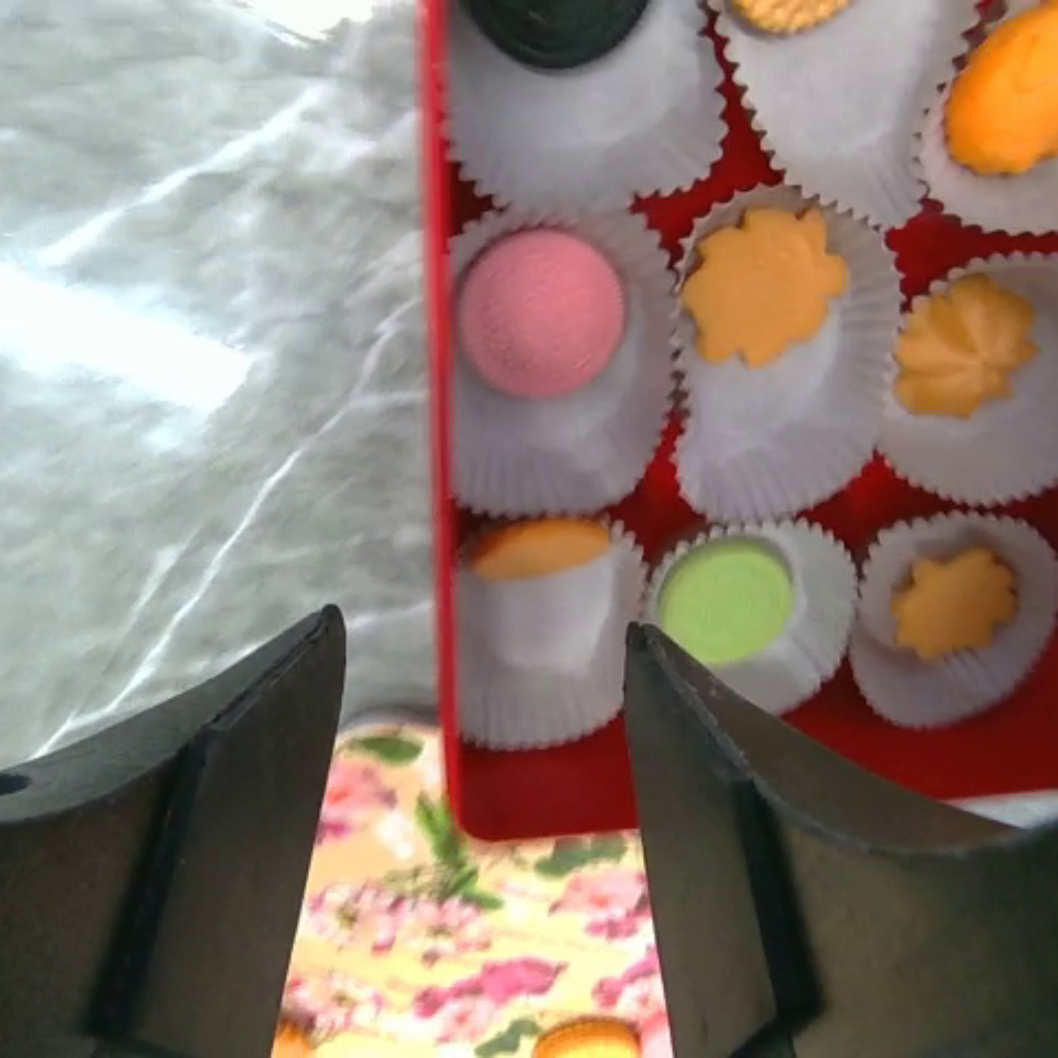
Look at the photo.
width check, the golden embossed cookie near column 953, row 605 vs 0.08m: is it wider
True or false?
False

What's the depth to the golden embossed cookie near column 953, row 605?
About 0.280m from the camera.

